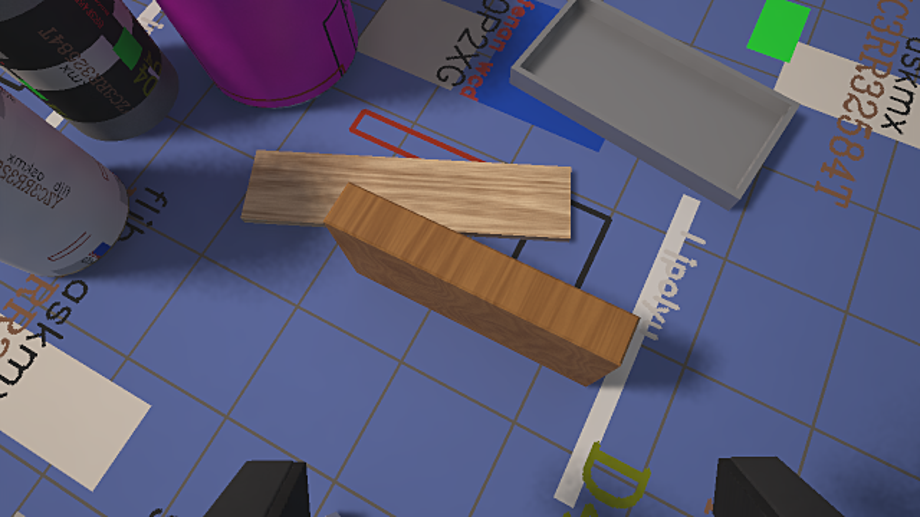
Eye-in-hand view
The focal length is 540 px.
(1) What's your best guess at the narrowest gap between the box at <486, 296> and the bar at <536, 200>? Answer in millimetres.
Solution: 5
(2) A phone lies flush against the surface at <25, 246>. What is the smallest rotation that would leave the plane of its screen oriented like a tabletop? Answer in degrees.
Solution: 90
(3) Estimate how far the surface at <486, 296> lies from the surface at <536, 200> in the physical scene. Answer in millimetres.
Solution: 78
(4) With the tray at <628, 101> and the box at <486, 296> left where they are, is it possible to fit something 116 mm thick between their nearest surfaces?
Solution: no
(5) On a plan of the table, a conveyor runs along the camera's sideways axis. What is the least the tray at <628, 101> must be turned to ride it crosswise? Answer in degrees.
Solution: 49
